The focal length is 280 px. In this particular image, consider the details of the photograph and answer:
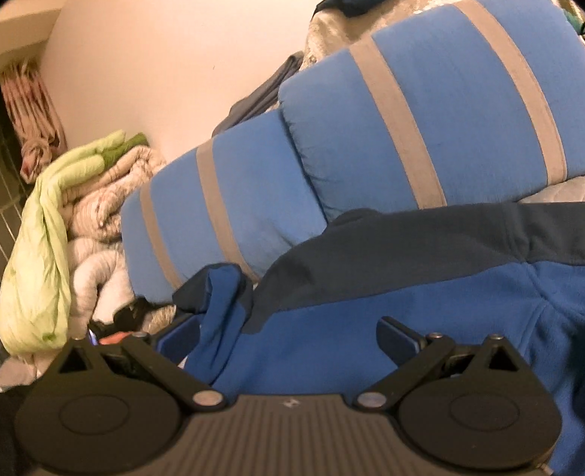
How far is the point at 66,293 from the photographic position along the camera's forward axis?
0.521m

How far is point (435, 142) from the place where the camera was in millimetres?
356

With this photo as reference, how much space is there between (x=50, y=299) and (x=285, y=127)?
650 millimetres

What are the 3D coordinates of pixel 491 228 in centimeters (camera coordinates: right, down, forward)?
(23.3, -1.5, 27.4)

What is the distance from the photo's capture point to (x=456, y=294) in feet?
0.790

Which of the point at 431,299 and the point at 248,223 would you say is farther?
the point at 248,223

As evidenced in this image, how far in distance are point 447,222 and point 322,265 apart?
0.167m

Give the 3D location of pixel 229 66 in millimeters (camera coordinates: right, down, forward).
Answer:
(-193, -534, 747)

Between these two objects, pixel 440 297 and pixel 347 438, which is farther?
pixel 440 297

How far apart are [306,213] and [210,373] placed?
0.306m

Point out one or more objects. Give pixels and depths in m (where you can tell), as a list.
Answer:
- wall (159, 64): 0.809 m
- light-green quilt (39, 241)

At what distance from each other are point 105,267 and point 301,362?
62.4cm

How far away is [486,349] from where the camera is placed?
6.9 cm

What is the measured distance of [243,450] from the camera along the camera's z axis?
0.041 meters

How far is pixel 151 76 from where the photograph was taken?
2.766 ft

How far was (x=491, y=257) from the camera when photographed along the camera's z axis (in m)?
0.249

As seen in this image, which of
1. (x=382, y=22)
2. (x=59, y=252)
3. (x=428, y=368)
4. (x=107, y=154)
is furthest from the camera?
(x=107, y=154)

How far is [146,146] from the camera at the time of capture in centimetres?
99.1
